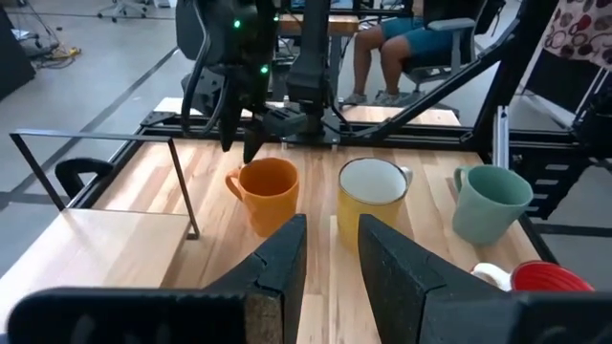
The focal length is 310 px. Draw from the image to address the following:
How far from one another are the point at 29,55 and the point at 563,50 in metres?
5.211

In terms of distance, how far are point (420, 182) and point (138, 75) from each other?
339.8 cm

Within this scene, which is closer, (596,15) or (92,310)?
(92,310)

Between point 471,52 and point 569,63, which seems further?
point 569,63

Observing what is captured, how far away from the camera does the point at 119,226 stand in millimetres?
436

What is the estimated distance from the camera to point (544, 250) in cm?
47.1

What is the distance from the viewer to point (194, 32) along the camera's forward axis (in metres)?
0.285

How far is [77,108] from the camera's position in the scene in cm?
263.5

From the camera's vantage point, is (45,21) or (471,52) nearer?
(471,52)

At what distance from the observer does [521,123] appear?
2.494 meters

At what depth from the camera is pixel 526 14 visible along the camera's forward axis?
498 mm

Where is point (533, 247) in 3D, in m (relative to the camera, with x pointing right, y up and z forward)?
(0.351, -0.113, 0.478)

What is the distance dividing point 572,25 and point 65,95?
434.1 cm

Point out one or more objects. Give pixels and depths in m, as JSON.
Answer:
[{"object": "seated person", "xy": [402, 43], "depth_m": 1.989}, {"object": "round red ceramic mug", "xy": [559, 280], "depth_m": 0.333}]

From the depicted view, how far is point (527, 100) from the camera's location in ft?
9.276

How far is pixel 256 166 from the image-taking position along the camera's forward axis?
1.553 feet

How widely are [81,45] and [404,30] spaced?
3961 mm

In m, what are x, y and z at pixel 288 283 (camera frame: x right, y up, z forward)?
(-0.004, -0.022, 0.063)
